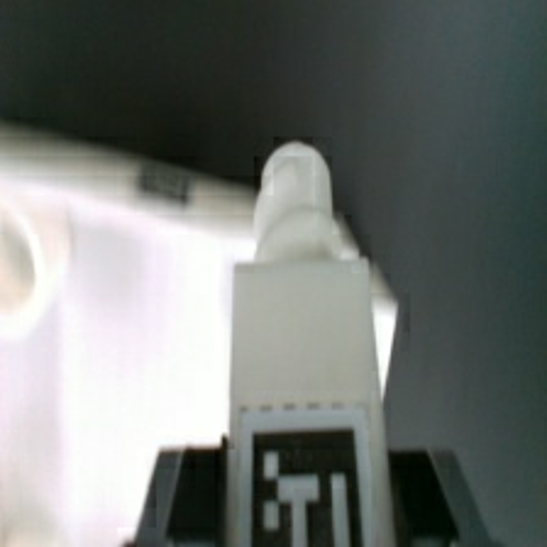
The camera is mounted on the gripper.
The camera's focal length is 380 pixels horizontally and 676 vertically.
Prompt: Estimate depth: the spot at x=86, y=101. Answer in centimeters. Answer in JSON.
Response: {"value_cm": 18.0}

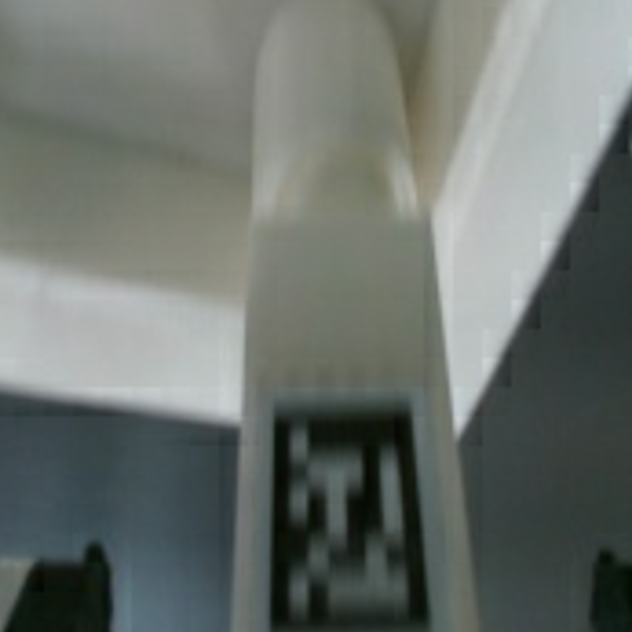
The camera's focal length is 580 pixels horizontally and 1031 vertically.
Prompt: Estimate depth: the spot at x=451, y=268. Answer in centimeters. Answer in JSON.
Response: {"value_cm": 12.4}

